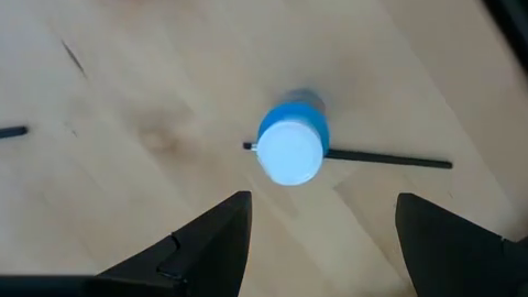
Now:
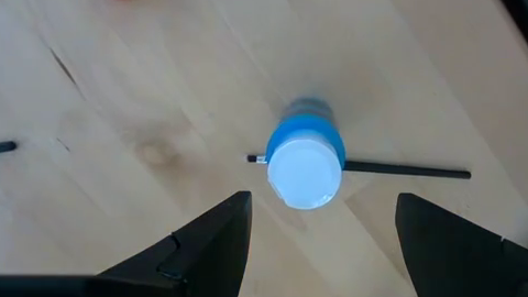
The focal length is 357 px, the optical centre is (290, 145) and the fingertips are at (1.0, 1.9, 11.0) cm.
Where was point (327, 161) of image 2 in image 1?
[310, 142]
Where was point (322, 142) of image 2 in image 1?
[307, 125]
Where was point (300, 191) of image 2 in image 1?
[286, 169]
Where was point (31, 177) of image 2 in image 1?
[40, 162]
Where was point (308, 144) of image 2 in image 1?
[294, 126]
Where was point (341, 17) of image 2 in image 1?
[332, 15]
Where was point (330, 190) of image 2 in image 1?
[313, 169]
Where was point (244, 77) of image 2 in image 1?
[241, 69]
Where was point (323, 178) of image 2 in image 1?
[306, 158]
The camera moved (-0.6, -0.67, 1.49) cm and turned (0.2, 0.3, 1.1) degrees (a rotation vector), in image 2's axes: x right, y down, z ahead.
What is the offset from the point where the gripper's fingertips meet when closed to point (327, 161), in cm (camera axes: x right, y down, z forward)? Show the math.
Same point in image 1: (310, 142)
Lens distortion: small
Without the rotation = (310, 142) rotated by (-0.2, -0.3, -1.1) degrees = (308, 143)
Parallax in x = 308 - 327 = -19 px
Pixels from centre = 308 - 290 = 18 px
Depth = (focal length * move right - pixels from centre * move ahead) / parallax = (357 * (-0.6) - 18 * 1.49) / (-19) = (-214.2 - 26.82) / (-19) = -241.02 / (-19) = 12.7 cm
Right of the camera = (x - centre x) * depth / focal length = (327 - 290) * 12.7 / 357 = 1.3 cm
Down from the camera = (y - centre y) * depth / focal length = (161 - 145) * 12.7 / 357 = 0.6 cm
Offset = (right, down, depth) - fingertips = (1.3, 0.6, 12.7) - (1.0, 1.9, 11.0) = (0.3, -1.3, 1.7) cm
Is that point where the fingertips would close? no
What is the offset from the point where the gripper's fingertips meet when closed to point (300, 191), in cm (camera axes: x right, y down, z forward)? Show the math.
Same point in image 1: (286, 169)
Lens distortion: small
Without the rotation = (286, 169) rotated by (-0.2, -0.3, -1.1) degrees = (285, 170)
Parallax in y = 170 - 191 = -21 px
Pixels from centre = 170 - 145 = 25 px
Depth = (focal length * move down - pixels from centre * move ahead) / parallax = (357 * (-0.67) - 25 * 1.49) / (-21) = (-239.19 - 37.25) / (-21) = -276.44 / (-21) = 13.2 cm
Right of the camera = (x - centre x) * depth / focal length = (300 - 290) * 13.2 / 357 = 0.4 cm
Down from the camera = (y - centre y) * depth / focal length = (191 - 145) * 13.2 / 357 = 1.7 cm
Offset = (right, down, depth) - fingertips = (0.4, 1.7, 13.2) - (1.0, 1.9, 11.0) = (-0.6, -0.2, 2.2) cm
Is that point where the fingertips would close? no
